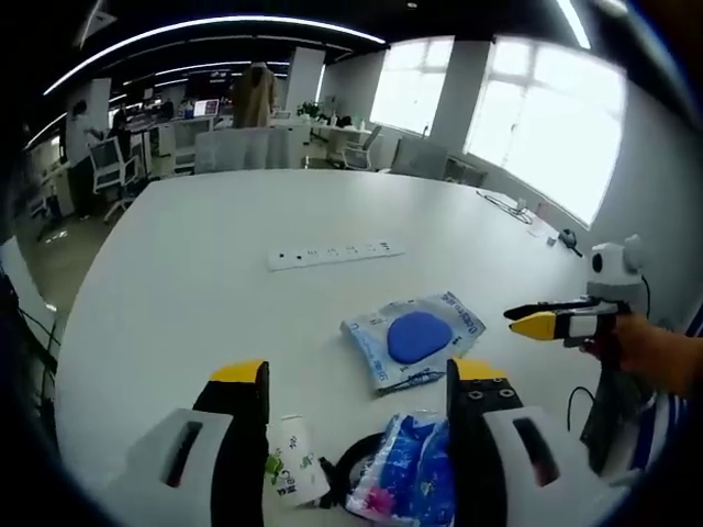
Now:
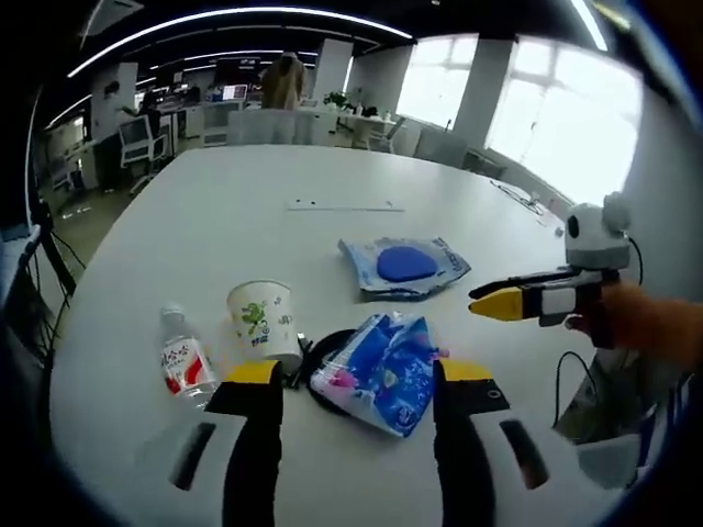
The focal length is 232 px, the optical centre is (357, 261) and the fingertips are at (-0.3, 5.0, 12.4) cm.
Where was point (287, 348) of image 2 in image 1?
[316, 492]
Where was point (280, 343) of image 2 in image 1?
[308, 489]
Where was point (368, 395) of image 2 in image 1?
[412, 521]
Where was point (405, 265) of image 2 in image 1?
[418, 337]
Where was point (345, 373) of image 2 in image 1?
[380, 490]
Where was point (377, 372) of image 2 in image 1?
[415, 492]
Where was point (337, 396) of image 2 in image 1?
[375, 517]
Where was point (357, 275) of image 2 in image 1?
[369, 366]
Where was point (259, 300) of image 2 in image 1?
[274, 448]
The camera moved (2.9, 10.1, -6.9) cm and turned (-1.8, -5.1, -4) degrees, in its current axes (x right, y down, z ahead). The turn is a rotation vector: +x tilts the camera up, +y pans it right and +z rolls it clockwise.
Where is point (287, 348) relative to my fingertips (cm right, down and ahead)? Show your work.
Match in image 1: (316, 492)
Lens distortion: too large to triangulate
Estimated depth ≈ 19.1 cm
Right of the camera ≈ -6.3 cm
Down from the camera ≈ 7.8 cm
Offset = (right, down, depth) - fingertips = (-6.3, 7.8, 19.1) - (-0.3, 5.0, 12.4) = (-6.0, 2.8, 6.7) cm
Would closing now pinch that exact spot? no
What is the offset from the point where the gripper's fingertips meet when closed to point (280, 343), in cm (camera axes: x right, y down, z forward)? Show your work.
Match in image 1: (308, 489)
Lens distortion: too large to triangulate
Estimated depth ≈ 19.0 cm
Right of the camera ≈ -6.9 cm
Down from the camera ≈ 7.3 cm
Offset = (right, down, depth) - fingertips = (-6.9, 7.3, 19.0) - (-0.3, 5.0, 12.4) = (-6.6, 2.3, 6.6) cm
Would closing now pinch that exact spot? no
